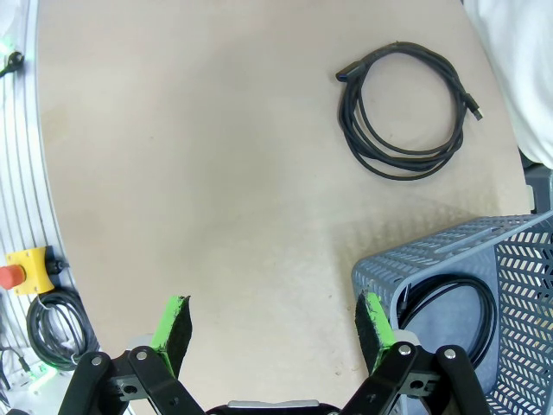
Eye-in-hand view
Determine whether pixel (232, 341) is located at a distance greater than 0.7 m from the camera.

no

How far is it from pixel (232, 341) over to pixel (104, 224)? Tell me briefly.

Around 0.189 m.

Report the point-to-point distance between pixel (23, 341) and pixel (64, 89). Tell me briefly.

Close to 0.488 m.

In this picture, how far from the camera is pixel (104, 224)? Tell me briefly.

About 0.306 m from the camera.

